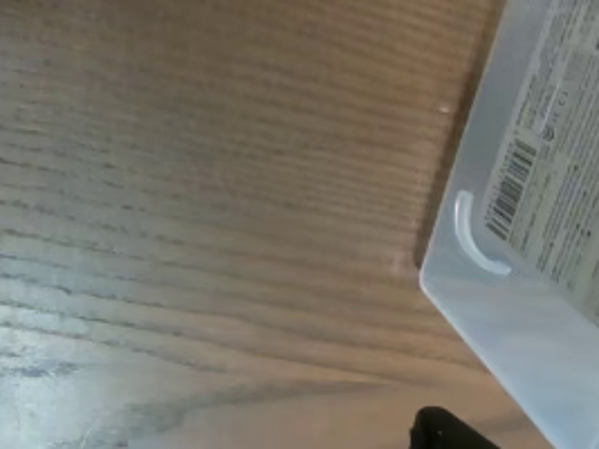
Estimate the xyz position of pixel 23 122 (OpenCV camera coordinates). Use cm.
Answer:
(-7.0, -2.6, 17.6)

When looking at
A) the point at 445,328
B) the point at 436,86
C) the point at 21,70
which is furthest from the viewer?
the point at 445,328

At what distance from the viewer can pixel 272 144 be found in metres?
0.21

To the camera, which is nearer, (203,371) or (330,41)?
(330,41)

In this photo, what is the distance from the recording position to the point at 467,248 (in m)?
0.23

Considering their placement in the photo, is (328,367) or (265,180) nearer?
(265,180)

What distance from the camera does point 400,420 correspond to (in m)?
0.28

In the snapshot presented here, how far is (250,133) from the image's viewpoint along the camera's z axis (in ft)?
0.67

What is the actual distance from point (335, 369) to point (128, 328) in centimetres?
7.6

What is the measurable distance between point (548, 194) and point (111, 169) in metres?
0.11

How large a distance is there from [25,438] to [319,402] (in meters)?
0.10

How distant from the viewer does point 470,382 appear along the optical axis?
0.28 m

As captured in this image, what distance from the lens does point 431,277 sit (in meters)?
0.25

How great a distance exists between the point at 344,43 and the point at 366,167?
0.129 feet

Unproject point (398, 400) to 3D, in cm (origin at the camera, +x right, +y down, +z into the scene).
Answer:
(3.4, 6.3, 27.4)

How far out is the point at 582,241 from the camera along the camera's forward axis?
181 millimetres

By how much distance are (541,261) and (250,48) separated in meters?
0.09

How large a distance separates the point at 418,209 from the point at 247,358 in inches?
2.82

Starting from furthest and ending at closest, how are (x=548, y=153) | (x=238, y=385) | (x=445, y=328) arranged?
(x=445, y=328) > (x=238, y=385) > (x=548, y=153)

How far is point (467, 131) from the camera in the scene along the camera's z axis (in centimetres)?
23.1

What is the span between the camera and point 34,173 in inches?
7.19

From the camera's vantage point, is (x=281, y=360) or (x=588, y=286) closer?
(x=588, y=286)

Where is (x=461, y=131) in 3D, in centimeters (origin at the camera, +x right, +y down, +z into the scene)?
(4.8, -2.8, 23.1)
